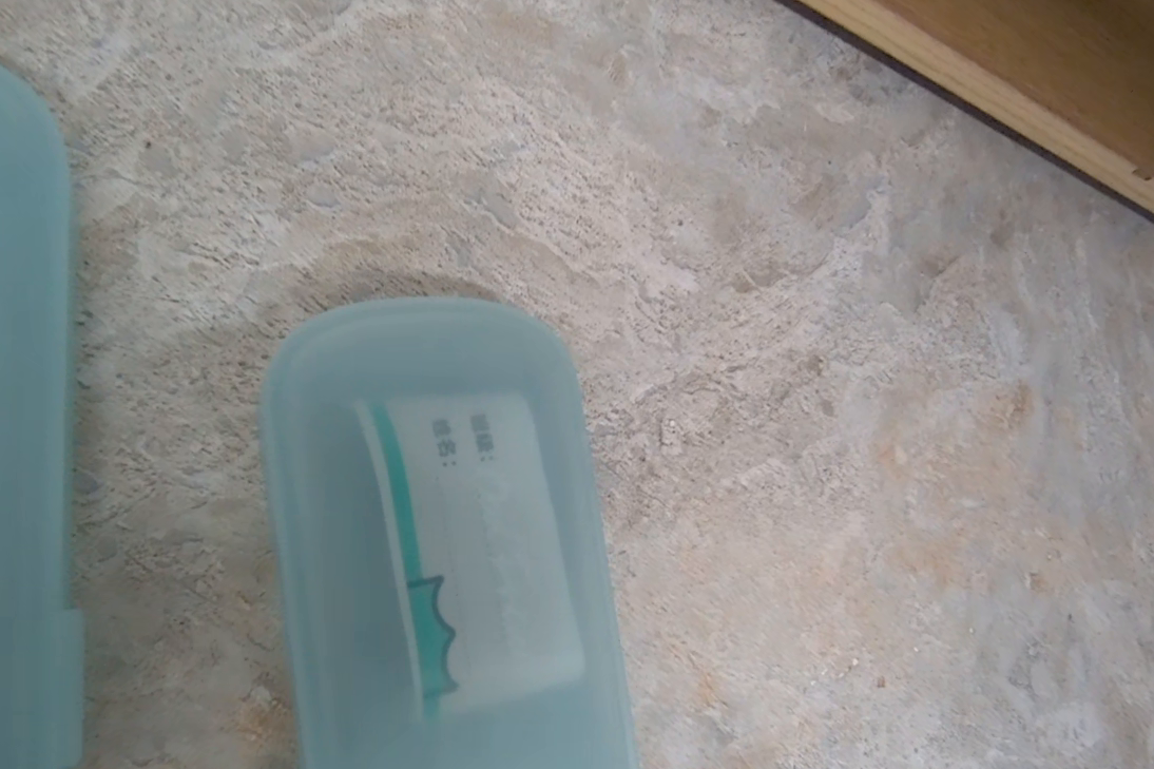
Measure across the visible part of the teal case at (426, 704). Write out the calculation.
True size: about 7.2 cm
Edges: (298, 723), (624, 675)
Apparent size = sqrt((624 - 298)^2 + (723 - 675)^2) = 330 px
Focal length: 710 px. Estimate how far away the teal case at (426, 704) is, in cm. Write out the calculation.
Distance = focal length * true size / apparent size = 710 * 7.2 / 330 = 15.5 cm
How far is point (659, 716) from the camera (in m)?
0.184
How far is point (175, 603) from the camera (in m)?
0.142
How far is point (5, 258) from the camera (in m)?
0.125
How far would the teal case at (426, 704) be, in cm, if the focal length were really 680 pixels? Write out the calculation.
Distance = focal length * true size / apparent size = 680 * 7.2 / 330 = 14.8 cm
